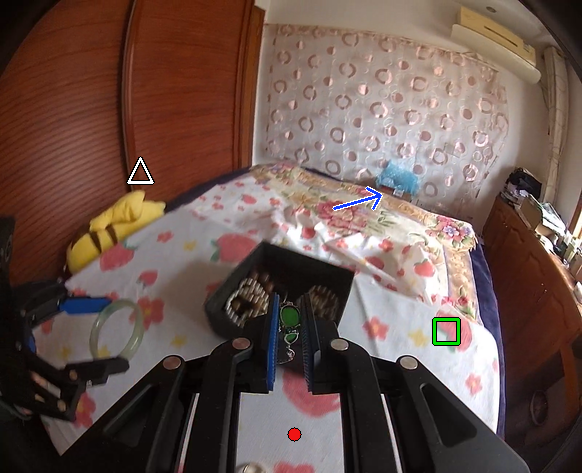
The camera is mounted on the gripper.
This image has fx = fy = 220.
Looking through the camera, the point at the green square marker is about 252 millimetres away.
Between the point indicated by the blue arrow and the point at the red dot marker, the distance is 1333 millimetres.
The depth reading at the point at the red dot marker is 154 millimetres.
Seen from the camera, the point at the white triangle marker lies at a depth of 744 millimetres.
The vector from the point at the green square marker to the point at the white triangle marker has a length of 1078 millimetres.
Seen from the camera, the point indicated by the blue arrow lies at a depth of 1269 millimetres.
